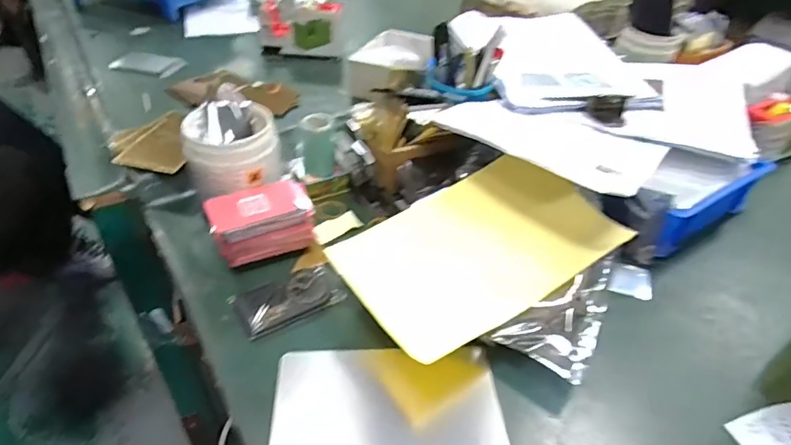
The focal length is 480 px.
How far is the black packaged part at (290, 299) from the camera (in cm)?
45.7
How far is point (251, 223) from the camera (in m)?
0.476
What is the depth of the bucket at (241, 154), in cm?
53.0
